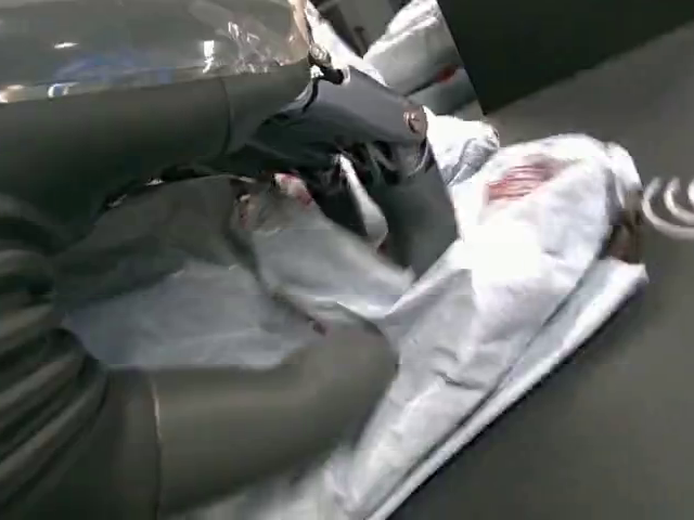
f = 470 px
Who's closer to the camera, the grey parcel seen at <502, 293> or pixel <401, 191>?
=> the grey parcel seen at <502, 293>
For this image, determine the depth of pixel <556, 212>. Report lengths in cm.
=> 10.3 centimetres
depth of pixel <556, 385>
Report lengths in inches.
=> 3.9 inches
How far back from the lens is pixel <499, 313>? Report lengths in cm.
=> 9.5 centimetres
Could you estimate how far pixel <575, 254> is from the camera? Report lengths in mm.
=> 102 millimetres
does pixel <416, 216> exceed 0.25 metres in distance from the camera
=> no
